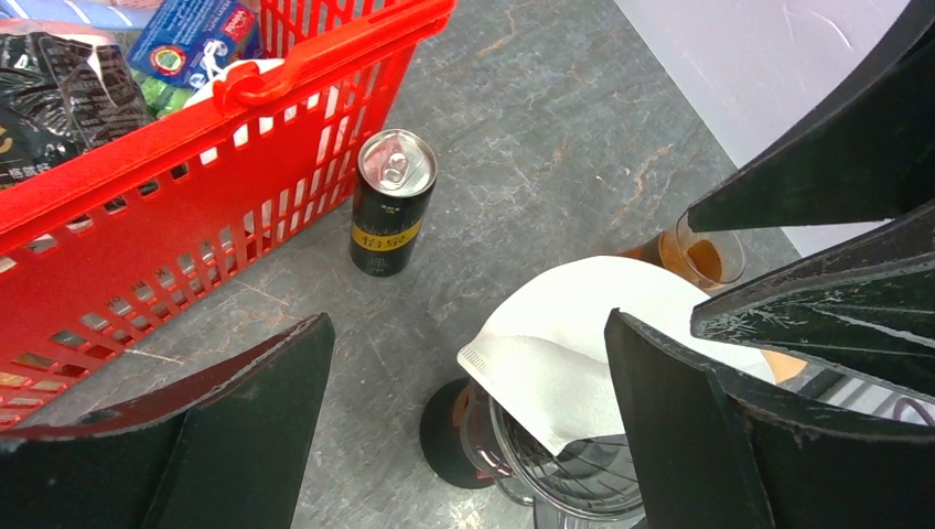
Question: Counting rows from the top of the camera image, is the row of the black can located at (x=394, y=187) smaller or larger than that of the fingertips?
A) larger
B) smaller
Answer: B

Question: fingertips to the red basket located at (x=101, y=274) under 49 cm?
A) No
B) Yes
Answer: B

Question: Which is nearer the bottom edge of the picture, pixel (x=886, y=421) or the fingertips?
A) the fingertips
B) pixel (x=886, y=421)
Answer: B

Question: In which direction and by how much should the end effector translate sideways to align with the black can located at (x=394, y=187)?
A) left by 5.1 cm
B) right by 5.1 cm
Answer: A

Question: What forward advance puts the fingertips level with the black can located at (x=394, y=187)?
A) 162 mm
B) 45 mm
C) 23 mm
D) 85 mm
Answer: A

